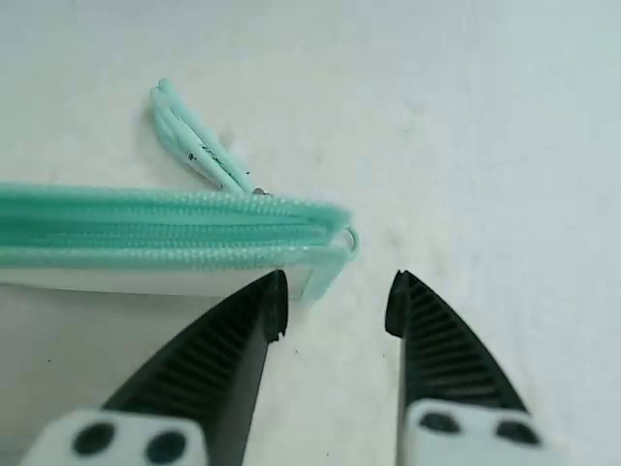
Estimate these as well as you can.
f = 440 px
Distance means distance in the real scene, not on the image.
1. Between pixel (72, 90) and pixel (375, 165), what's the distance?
193 millimetres
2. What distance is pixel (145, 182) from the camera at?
244 millimetres
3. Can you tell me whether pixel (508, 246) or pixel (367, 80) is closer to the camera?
pixel (508, 246)
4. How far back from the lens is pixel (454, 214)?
256 millimetres
